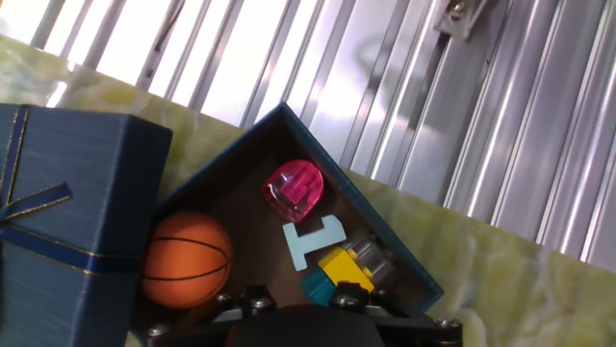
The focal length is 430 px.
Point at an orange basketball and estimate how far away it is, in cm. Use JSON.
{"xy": [187, 270], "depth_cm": 25.3}
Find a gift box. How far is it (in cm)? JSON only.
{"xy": [84, 158], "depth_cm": 22.2}
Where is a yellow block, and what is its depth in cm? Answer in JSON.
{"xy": [343, 271], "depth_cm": 28.9}
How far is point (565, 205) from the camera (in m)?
0.342
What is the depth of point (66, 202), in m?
0.222
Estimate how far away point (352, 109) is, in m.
0.332
